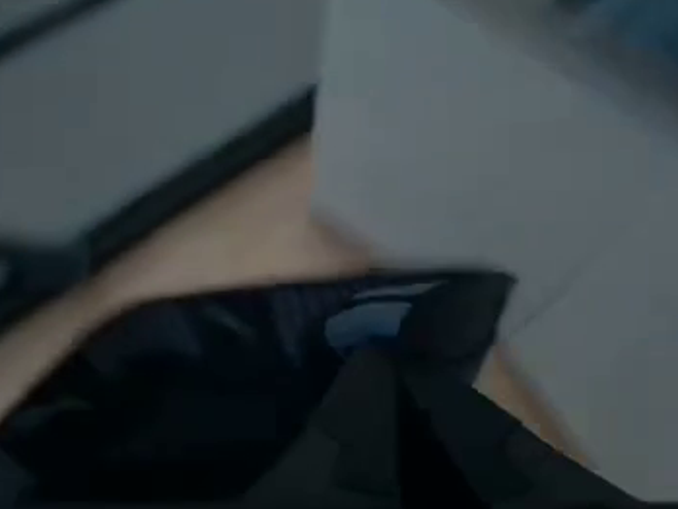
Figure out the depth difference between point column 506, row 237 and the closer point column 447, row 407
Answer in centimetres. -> ~17.9 cm.
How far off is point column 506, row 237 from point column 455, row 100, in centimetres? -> ~6.8 cm.
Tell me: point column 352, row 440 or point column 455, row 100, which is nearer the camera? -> Point column 352, row 440.
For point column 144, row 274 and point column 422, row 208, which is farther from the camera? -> Point column 144, row 274.
